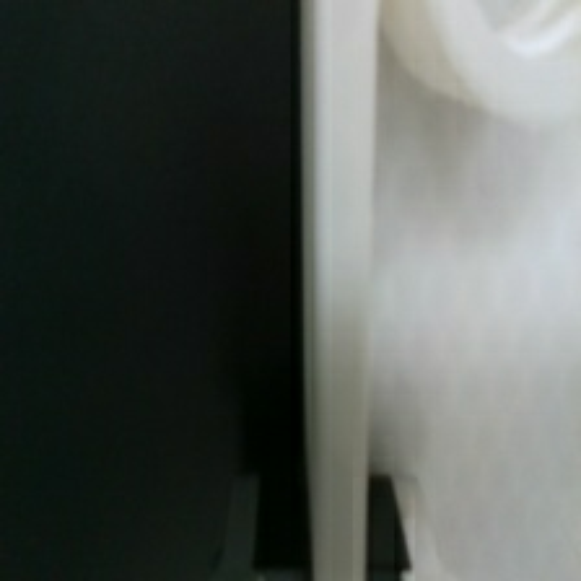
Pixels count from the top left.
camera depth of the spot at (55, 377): 8 cm
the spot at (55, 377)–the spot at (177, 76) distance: 4 cm
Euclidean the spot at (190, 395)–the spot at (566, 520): 8 cm
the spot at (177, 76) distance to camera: 7 cm
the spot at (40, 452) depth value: 9 cm
